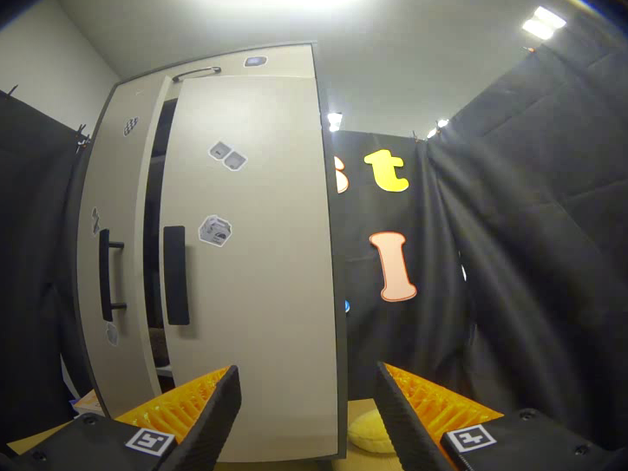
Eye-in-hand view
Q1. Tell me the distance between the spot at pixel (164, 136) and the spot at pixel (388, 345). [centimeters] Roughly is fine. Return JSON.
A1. {"result_cm": 111}

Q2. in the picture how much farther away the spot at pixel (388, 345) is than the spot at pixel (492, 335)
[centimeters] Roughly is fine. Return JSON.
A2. {"result_cm": 23}

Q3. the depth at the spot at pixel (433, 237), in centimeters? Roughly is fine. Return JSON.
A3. {"result_cm": 119}

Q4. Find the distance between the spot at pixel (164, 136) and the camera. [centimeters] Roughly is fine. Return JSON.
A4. {"result_cm": 44}

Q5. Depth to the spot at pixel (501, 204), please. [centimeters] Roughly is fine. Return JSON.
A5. {"result_cm": 85}

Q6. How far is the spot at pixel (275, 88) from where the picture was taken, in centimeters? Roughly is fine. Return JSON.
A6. {"result_cm": 45}

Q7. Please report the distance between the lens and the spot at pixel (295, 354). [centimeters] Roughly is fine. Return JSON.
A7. {"result_cm": 37}

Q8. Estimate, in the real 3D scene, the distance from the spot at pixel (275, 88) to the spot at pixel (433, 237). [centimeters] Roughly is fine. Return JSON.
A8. {"result_cm": 101}

